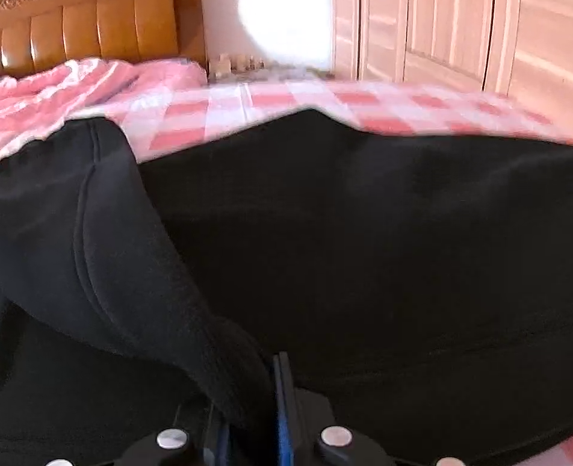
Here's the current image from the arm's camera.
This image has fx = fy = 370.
Going straight from the surface at (x=470, y=39) to the surface at (x=32, y=9) covers one hundred seventy-six centimetres.
The distance between the lens and the surface at (x=38, y=319) is sixteen centimetres.
The surface at (x=32, y=9) is at a depth of one hundred twenty centimetres.
Between the surface at (x=126, y=379) and the surface at (x=470, y=39), the one lying at greater depth is the surface at (x=470, y=39).
